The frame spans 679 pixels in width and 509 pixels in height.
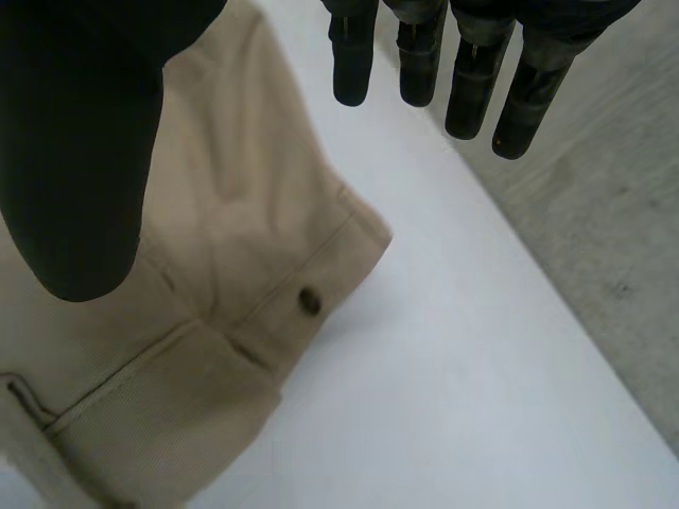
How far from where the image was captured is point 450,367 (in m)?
0.393

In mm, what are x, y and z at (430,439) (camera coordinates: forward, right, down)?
(336, 76, 152)

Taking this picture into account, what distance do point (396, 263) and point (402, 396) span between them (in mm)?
138

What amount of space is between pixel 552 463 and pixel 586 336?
267mm

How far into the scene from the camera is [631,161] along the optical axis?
55.2 cm

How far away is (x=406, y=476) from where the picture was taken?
309mm

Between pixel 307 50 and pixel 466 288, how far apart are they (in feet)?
1.268

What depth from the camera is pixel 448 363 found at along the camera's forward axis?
1.297 feet

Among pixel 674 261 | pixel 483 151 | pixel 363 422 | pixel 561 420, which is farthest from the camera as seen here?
pixel 483 151

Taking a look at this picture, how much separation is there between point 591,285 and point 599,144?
199 mm

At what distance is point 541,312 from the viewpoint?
556mm

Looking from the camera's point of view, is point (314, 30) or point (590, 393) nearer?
point (590, 393)

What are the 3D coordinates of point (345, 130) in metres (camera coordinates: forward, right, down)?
(0.522, 0.012, -0.150)

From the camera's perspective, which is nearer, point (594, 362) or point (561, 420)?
point (561, 420)

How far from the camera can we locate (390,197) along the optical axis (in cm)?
49.8

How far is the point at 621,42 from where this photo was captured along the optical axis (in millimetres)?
548

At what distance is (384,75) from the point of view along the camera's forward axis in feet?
2.362

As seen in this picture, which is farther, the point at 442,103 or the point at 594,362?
the point at 442,103

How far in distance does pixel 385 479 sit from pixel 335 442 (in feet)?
0.149

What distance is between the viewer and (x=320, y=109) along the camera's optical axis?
0.522 m

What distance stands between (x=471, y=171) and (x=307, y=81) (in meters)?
0.327

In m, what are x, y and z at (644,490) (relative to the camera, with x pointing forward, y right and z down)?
(0.447, 0.333, 0.258)

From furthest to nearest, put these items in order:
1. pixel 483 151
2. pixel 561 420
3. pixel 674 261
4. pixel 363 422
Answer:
1. pixel 483 151
2. pixel 674 261
3. pixel 561 420
4. pixel 363 422
